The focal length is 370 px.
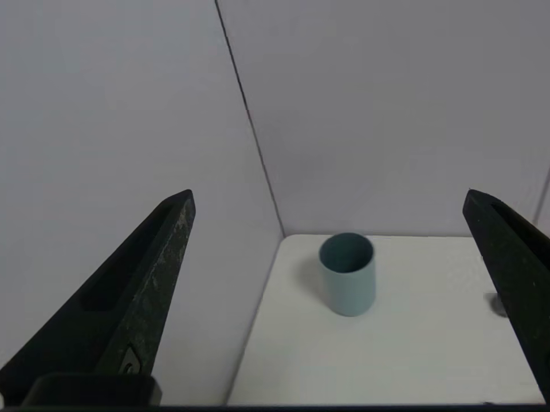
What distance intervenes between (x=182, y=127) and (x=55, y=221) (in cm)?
16.9

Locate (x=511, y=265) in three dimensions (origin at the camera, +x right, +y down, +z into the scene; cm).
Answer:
(6.2, 1.6, 9.2)

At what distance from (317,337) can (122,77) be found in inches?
15.34

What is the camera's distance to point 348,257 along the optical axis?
1.707 feet

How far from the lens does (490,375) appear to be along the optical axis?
0.408 m

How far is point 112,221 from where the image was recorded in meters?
0.305

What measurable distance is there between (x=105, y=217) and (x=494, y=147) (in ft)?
1.511

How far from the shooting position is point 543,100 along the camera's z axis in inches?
16.12

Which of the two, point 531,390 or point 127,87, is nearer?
point 127,87

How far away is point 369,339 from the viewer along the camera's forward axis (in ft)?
1.574

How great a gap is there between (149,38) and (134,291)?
0.324 m

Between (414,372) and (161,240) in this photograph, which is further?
(414,372)

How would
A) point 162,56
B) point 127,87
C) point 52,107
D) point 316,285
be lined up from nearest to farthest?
point 52,107, point 127,87, point 162,56, point 316,285

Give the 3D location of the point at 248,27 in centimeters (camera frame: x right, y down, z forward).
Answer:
(-3.1, -21.6, 44.9)

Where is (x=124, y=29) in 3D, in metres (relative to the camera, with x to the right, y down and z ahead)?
(-0.125, -0.147, 0.315)

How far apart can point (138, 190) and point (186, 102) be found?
117 millimetres

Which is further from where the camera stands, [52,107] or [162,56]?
[162,56]

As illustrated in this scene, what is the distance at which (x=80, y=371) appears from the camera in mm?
64

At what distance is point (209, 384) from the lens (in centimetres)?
43.1

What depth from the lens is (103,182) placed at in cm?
29.6

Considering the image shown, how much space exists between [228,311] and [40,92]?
1.069ft

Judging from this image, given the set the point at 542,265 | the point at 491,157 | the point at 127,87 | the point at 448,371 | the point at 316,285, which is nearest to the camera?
the point at 542,265

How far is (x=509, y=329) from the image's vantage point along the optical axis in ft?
1.445
